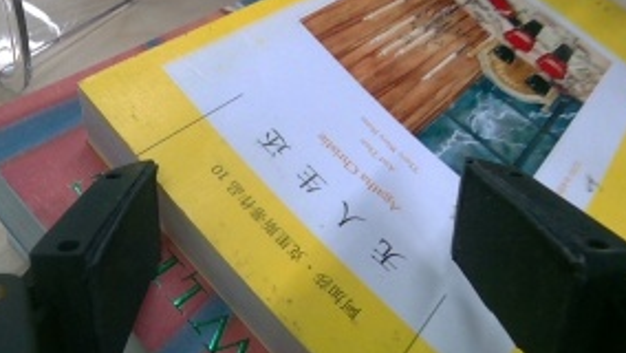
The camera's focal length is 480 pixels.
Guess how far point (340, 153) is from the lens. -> 11.1 cm or so.
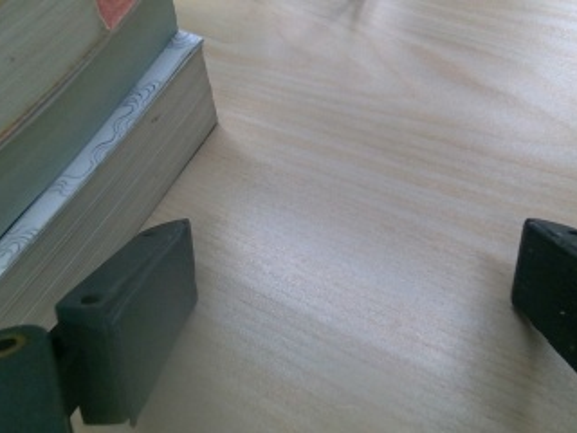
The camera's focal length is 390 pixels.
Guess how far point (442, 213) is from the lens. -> 11.0 cm or so.
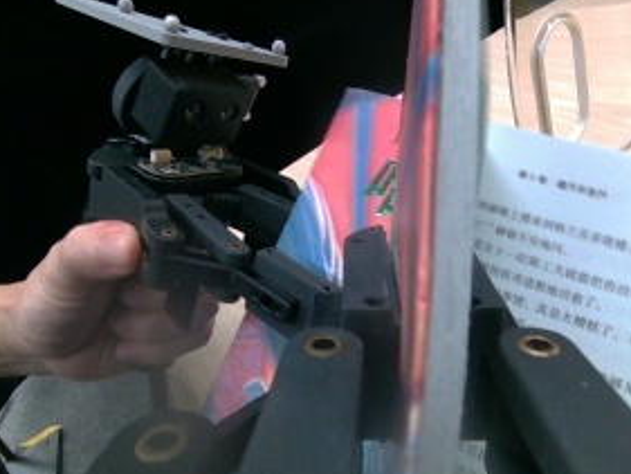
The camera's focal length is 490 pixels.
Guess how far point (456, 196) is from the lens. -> 6.2 cm or so.
